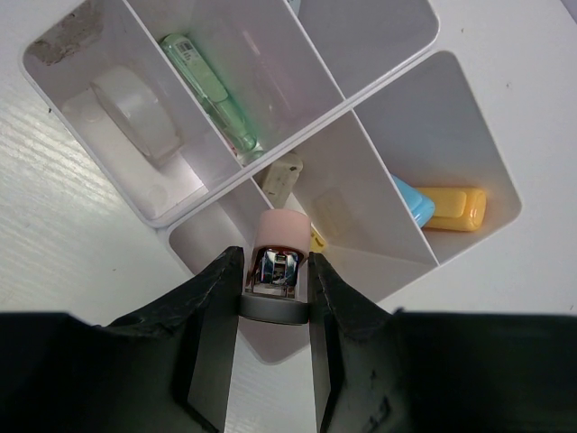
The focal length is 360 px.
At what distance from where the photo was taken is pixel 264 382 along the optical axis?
0.264m

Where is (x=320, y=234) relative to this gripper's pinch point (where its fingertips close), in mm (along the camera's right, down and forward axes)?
(31, -6, 126)

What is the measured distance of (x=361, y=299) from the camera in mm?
90

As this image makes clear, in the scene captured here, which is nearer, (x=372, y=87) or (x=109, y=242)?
(x=372, y=87)

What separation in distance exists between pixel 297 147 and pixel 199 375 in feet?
0.539

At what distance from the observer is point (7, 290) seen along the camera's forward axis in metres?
0.200

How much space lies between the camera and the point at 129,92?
0.181 m

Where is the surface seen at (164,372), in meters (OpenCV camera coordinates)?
(-0.019, 0.023, 0.053)

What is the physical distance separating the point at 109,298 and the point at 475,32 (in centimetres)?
40.7

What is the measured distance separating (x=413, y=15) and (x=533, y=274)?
1.176 feet

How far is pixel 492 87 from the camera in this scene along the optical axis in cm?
36.5

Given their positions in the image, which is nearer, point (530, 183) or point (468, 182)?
point (468, 182)

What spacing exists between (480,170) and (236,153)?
148 mm

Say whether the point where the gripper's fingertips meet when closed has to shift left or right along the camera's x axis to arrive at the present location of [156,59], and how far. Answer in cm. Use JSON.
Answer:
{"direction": "left", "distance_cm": 5.1}

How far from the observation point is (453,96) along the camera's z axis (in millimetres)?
167

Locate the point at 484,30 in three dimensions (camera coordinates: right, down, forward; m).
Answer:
(0.201, -0.195, 0.359)

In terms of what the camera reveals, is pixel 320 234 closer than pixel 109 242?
No

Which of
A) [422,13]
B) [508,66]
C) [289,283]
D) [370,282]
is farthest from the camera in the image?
[508,66]

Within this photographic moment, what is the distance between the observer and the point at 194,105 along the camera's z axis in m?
0.155

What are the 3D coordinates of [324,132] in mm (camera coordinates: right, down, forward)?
(18, -45, 181)

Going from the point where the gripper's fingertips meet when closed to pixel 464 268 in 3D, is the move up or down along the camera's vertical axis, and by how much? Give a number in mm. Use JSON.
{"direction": "down", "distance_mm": 32}

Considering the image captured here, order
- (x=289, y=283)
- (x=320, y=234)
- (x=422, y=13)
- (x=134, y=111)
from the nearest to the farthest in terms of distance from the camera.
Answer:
(x=289, y=283) < (x=422, y=13) < (x=134, y=111) < (x=320, y=234)

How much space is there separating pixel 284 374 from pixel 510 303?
26.7 centimetres

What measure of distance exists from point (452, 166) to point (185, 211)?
0.470 ft

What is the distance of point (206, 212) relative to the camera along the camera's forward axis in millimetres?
240

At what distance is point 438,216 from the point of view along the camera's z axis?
19.4cm

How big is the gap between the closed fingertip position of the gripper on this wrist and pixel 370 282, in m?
0.079
